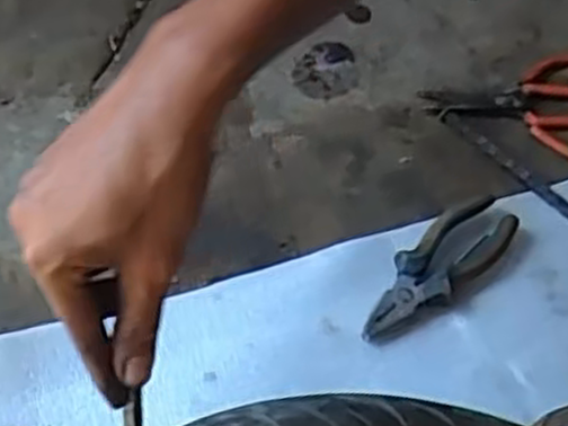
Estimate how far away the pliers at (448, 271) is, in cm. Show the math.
Edges: (364, 340), (510, 213)
Actual size across the view ≈ 14.5 cm
Apparent size = √((510 − 364)² + (340 − 213)²) = 194 px
Focal length ≈ 870 px
Distance from the camera = focal length × actual size ÷ apparent size = 870 × 14.5 ÷ 194 = 65.0 cm
